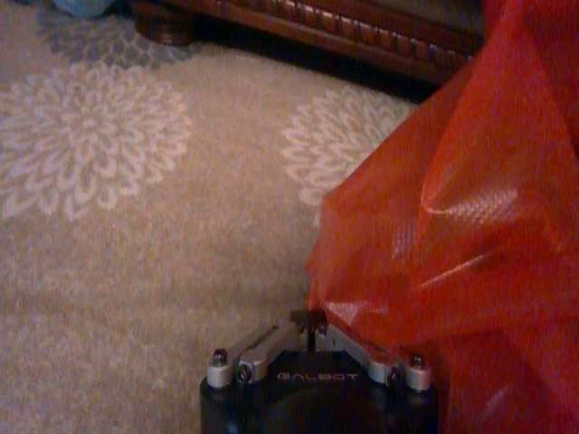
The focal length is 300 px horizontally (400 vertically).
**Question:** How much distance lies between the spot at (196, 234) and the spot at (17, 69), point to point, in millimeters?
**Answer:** about 450 mm

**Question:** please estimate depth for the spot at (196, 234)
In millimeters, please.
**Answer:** about 415 mm

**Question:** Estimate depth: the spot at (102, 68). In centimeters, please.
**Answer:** about 59.1 cm

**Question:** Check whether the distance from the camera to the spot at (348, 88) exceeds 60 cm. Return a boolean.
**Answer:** true

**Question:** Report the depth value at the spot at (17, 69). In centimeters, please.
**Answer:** about 54.0 cm

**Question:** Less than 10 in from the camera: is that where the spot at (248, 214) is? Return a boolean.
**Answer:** false

